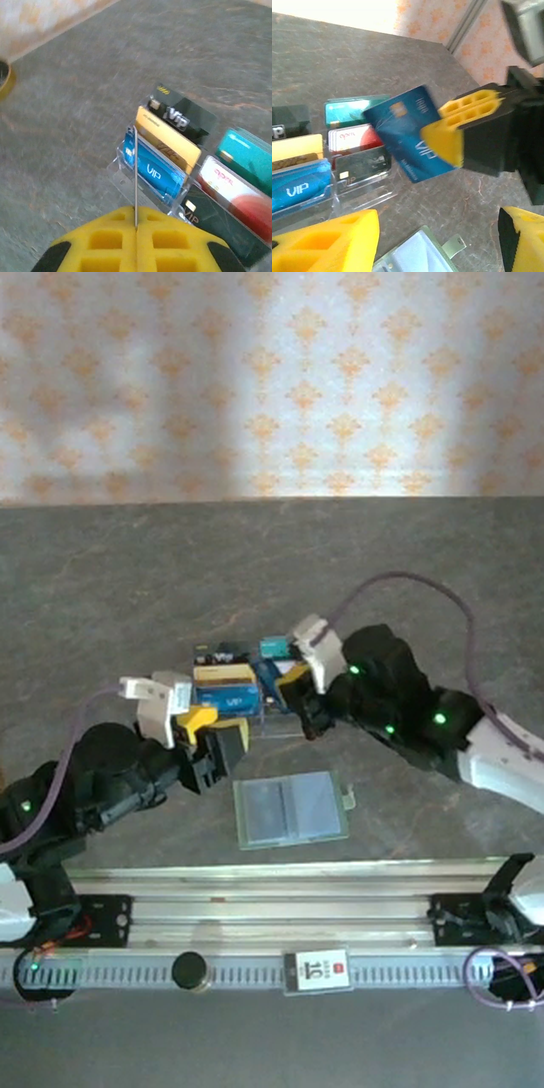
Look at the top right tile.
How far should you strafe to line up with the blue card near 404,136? left by 2.7 cm
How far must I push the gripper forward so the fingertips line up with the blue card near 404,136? approximately 8.9 cm
